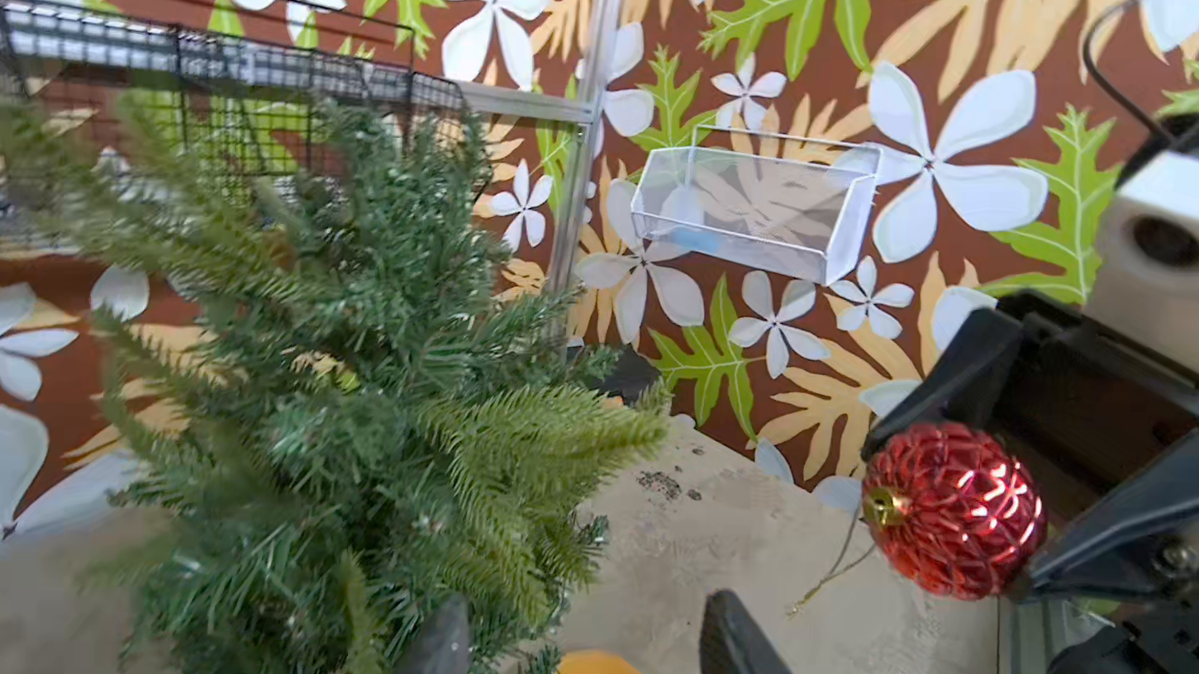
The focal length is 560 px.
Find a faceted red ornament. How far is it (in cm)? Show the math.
Location: (953, 507)
Edges: (897, 570), (1003, 450)
Apparent size = √((1003 − 897)² + (570 − 450)²) = 160 px
True size ≈ 5.2 cm
Depth = focal length × true size / apparent size = 560 × 5.2 / 160 = 18.2 cm
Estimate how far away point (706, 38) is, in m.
0.792
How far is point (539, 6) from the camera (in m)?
0.771
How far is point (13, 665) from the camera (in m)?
0.383
